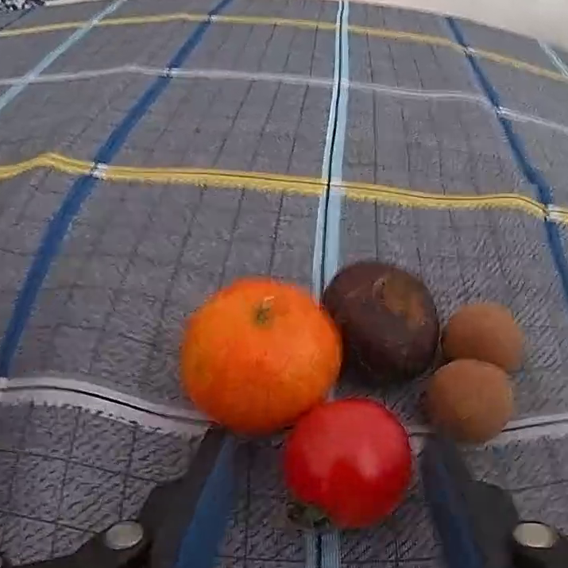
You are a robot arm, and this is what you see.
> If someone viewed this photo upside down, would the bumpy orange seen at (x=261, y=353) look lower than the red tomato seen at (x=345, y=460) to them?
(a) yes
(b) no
a
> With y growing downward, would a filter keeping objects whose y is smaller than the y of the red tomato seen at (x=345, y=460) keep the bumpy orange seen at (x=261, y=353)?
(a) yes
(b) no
a
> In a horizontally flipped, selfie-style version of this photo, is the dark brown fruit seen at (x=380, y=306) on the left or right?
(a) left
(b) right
a
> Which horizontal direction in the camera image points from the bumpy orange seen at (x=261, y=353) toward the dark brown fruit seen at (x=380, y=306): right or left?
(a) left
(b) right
b
